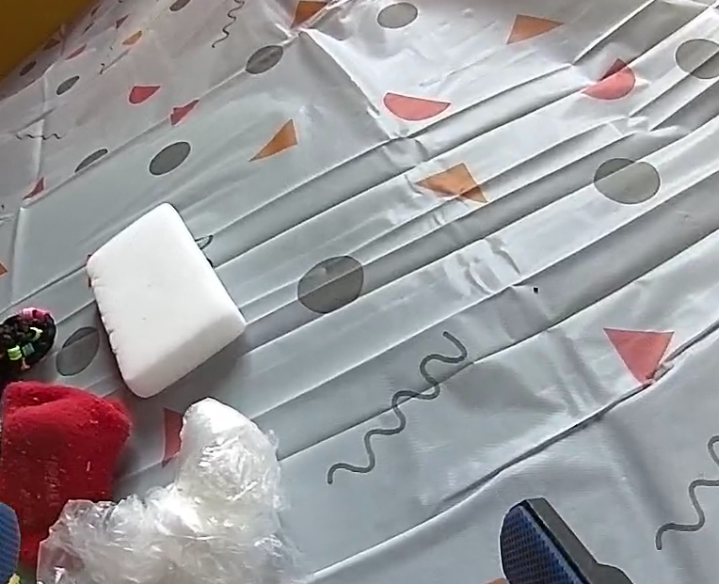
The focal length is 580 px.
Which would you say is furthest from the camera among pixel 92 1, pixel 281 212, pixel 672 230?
pixel 92 1

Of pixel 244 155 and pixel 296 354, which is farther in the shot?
pixel 244 155

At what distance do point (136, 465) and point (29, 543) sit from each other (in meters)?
0.06

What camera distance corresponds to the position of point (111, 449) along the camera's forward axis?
215mm

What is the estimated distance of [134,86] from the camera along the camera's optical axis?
1.478 ft

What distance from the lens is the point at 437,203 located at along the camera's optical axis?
0.26 meters

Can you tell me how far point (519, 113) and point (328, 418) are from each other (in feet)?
0.59

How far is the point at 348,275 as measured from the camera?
0.25 metres

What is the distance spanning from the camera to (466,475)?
185mm

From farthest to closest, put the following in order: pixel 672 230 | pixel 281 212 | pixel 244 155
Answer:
pixel 244 155 → pixel 281 212 → pixel 672 230

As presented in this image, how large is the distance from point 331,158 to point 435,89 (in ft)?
0.23

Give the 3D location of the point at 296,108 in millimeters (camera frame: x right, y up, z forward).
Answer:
(-35, 111, 335)

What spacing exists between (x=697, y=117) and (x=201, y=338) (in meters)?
0.26

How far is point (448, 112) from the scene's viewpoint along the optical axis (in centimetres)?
29.4

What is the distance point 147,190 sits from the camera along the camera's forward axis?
0.34 m

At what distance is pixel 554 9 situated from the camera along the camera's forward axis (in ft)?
1.00

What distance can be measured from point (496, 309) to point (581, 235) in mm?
50

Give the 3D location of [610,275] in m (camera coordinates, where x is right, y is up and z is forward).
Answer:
(0.099, 0.008, 0.212)

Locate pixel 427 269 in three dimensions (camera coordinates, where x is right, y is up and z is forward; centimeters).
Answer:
(2.9, 0.9, 24.0)

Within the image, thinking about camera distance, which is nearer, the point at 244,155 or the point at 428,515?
the point at 428,515

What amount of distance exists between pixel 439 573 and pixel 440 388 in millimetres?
67

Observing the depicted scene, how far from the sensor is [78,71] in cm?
54.7

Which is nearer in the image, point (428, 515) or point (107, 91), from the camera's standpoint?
point (428, 515)
